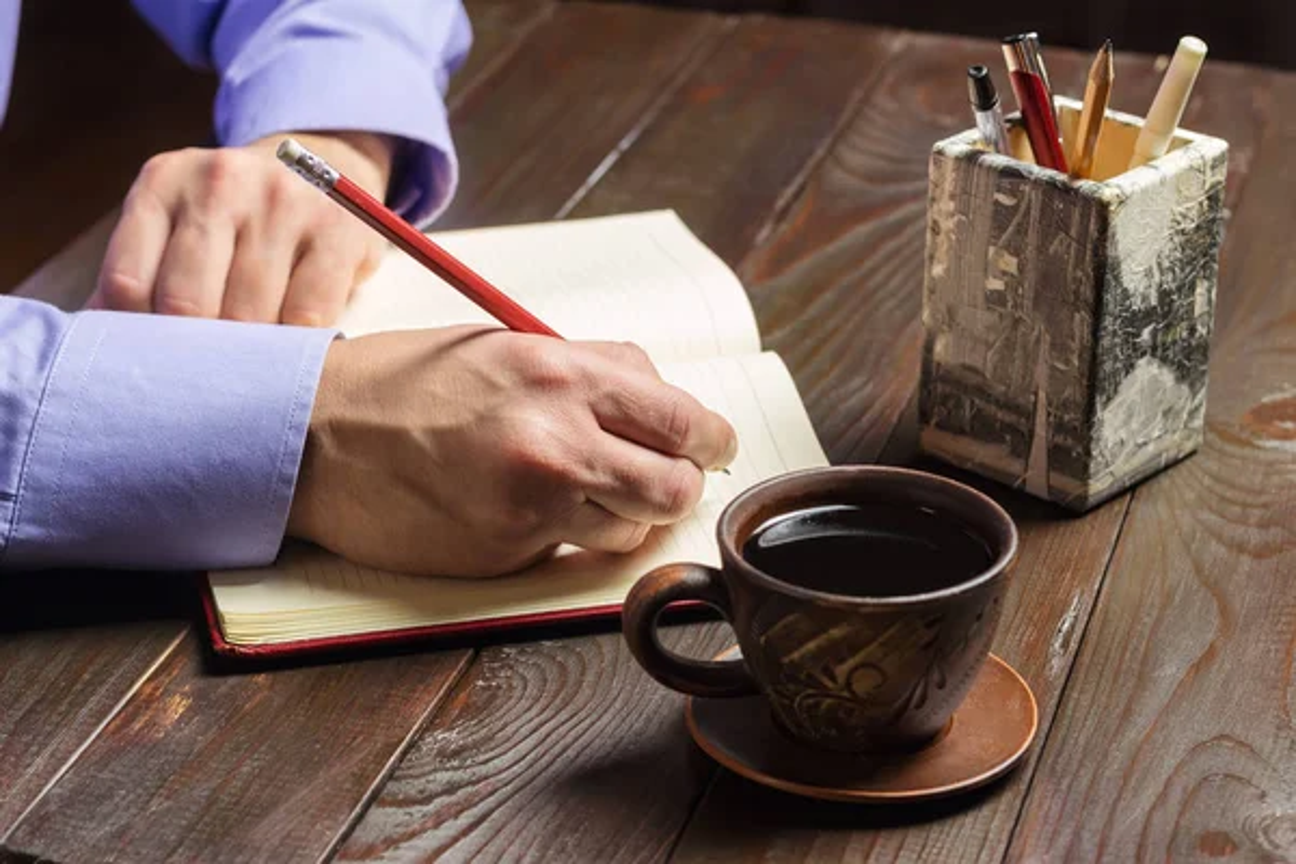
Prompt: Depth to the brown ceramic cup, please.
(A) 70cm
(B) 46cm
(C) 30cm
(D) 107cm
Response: A

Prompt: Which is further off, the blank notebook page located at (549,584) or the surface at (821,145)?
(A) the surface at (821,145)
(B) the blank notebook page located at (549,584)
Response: A

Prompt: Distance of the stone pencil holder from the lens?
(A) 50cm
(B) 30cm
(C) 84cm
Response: C

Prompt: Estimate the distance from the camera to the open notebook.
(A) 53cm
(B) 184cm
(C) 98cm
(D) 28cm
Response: C

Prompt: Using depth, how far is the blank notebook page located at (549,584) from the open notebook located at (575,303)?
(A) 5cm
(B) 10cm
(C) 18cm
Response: C

